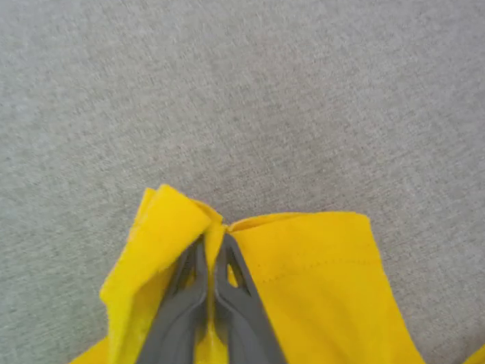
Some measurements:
Operator: Depth of the point at <346, 188> from the viewer? Roughly is fine. Reply in plain English.
Robot: That's 140 mm.
Operator: What distance is the point at <290, 45> from the camera at? Roughly is fine. Reply in plain English.
Robot: About 158 mm.
Operator: Check whether the distance from the camera to the point at <431, 195> exceeds 65 mm.
Robot: yes
Operator: Work out how far the point at <192, 59> is from the camera's viewpoint. Roughly is fine. Reply in plain English.
Robot: Looks like 149 mm.
